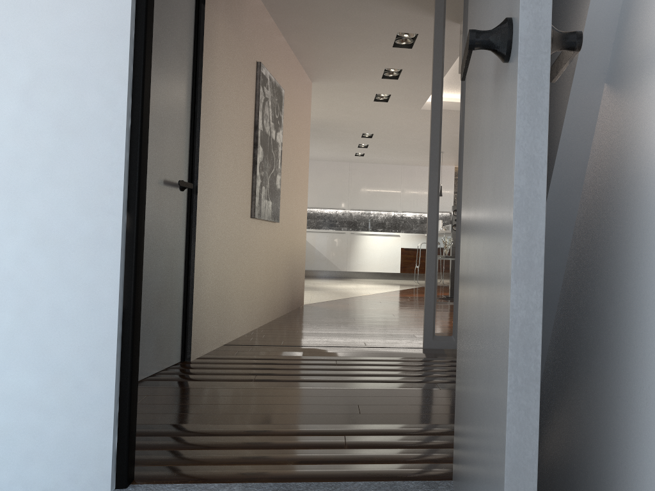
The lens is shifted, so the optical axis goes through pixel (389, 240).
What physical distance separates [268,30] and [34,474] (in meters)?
3.77

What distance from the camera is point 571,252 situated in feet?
3.62

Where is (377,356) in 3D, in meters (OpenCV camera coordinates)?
(-0.08, 0.72, 3.46)

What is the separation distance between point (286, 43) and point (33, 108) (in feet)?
12.7

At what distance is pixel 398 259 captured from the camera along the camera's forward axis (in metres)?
11.9

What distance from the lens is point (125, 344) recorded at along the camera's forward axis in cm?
150

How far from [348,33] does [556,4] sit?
409 centimetres

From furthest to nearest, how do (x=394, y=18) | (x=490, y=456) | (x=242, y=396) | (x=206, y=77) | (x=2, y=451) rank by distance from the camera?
(x=394, y=18) > (x=206, y=77) > (x=242, y=396) > (x=2, y=451) > (x=490, y=456)

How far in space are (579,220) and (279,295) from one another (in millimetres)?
4337

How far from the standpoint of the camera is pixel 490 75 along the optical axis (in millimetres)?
1002

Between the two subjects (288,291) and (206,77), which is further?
(288,291)

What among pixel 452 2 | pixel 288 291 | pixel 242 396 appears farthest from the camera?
pixel 288 291

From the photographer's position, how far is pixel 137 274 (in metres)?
1.52

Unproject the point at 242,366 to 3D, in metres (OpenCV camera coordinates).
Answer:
(-0.80, 0.68, 3.04)

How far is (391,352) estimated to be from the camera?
361 centimetres

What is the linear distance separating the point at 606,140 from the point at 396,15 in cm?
387

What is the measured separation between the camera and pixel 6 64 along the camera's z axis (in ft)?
4.76

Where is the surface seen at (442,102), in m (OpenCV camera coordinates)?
(0.37, -0.94, 3.85)

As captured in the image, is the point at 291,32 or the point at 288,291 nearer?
the point at 291,32

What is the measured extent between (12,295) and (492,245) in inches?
49.9

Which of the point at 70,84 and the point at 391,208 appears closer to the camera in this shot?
the point at 70,84

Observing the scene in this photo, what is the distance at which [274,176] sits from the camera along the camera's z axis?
15.3 ft

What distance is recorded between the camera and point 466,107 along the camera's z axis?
1581 millimetres
